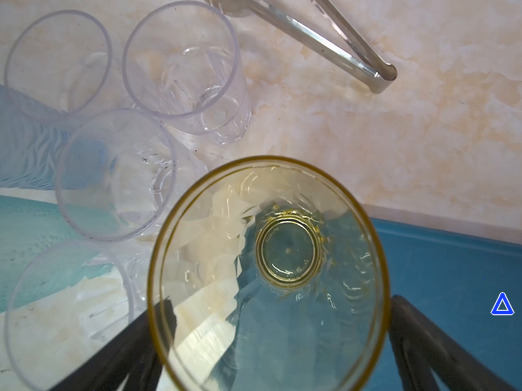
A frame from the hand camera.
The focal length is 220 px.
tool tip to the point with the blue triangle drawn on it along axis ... 6 centimetres
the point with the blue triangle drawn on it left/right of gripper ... right
